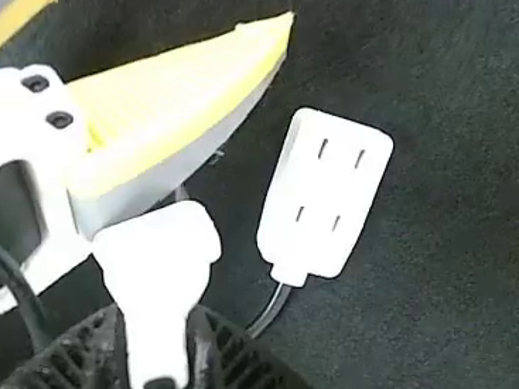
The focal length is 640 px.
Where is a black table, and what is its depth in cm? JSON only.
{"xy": [488, 337], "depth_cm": 23.5}
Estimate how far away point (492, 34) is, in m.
0.200
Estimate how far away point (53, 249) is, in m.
0.145
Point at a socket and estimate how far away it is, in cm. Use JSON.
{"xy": [327, 195], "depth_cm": 19.9}
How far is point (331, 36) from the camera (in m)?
0.202
